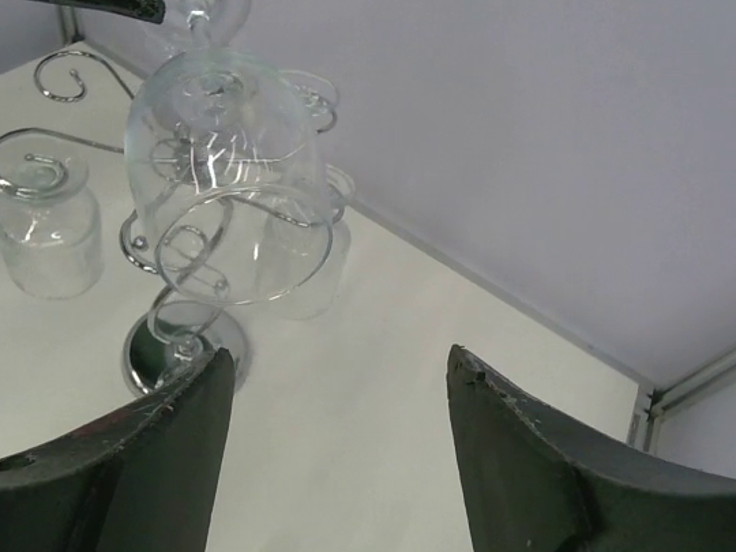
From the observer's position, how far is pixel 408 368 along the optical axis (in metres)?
0.71

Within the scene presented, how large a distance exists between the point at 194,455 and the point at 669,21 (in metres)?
0.62

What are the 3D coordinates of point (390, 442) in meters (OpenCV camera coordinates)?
(0.027, 0.201, 0.641)

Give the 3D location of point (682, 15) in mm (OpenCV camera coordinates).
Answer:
(309, -256, 533)

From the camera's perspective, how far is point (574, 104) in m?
0.63

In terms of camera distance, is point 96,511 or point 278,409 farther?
point 278,409

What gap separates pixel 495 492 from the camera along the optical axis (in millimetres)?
99

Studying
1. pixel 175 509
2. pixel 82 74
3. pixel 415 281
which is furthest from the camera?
pixel 82 74

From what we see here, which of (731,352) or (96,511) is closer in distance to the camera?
(96,511)

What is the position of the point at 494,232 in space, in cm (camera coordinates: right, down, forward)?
(18.7, -6.5, 80.2)

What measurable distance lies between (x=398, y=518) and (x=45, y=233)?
458mm

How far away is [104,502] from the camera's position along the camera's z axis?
68mm

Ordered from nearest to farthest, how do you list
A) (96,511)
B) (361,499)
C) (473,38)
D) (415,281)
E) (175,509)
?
(96,511)
(175,509)
(361,499)
(473,38)
(415,281)

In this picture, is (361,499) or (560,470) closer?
(560,470)

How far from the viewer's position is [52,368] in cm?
58.6

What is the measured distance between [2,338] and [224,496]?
12.33 inches

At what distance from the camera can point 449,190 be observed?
794 millimetres

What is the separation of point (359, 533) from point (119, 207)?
0.54 meters

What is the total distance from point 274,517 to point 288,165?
18.38 inches

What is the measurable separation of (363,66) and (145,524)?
734 mm

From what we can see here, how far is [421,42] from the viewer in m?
0.68

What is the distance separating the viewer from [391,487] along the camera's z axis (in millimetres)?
608

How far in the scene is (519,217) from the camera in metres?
0.76
